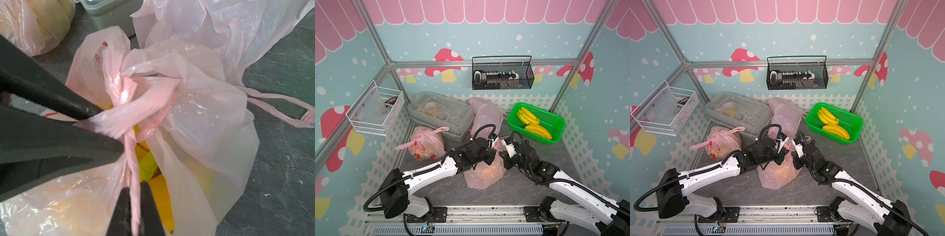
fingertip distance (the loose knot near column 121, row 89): 5.9 cm
